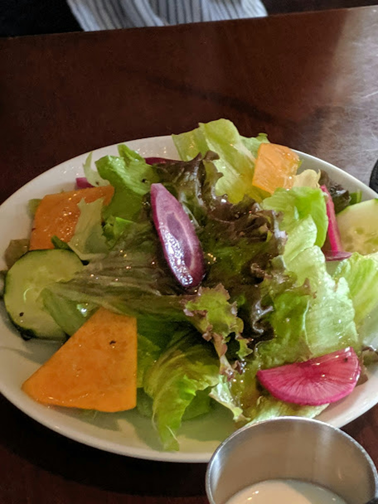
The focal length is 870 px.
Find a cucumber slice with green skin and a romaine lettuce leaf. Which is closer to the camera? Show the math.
Cucumber slice with green skin: at (32, 288), depth ~ 43.5 cm
Romaine lettuce leaf: at (180, 382), depth ~ 38.6 cm
Compare the depths: 38.6 < 43.5
Closer to the camera: romaine lettuce leaf
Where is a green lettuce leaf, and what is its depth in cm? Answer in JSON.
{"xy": [315, 284], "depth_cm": 41.6}
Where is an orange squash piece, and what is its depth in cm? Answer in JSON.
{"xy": [91, 367], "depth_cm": 39.3}
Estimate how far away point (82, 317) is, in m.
0.411
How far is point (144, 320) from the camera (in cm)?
40.8
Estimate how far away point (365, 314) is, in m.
0.427
